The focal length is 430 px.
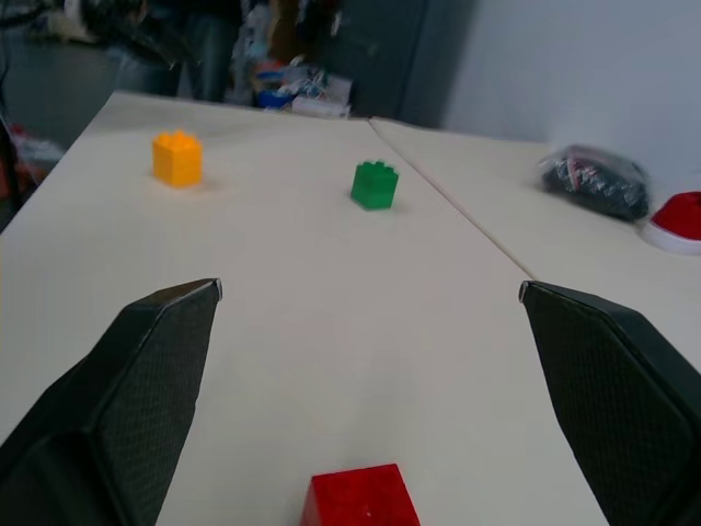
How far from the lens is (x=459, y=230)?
423 mm

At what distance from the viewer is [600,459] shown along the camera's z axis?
7.1 centimetres

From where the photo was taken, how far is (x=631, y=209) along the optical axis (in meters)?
0.555

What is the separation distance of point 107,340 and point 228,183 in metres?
0.370

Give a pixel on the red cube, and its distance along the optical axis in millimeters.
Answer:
(360, 499), 135 millimeters

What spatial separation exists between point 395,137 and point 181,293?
65.8 cm

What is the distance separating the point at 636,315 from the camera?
7.1 centimetres

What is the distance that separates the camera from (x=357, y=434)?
0.654 feet

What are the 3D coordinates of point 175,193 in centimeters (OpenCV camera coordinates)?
(-14.8, -6.0, 37.8)

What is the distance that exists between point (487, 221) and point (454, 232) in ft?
0.203

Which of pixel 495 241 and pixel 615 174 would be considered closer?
pixel 495 241

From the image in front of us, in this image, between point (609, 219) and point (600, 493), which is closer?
point (600, 493)

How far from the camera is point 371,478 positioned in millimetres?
142

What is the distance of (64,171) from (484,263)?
0.376 m

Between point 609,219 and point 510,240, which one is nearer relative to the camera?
point 510,240

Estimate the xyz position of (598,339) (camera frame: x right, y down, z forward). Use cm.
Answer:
(4.2, 1.3, 7.2)

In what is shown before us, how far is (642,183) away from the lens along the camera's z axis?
55.5 cm

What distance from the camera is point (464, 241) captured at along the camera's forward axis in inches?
15.94
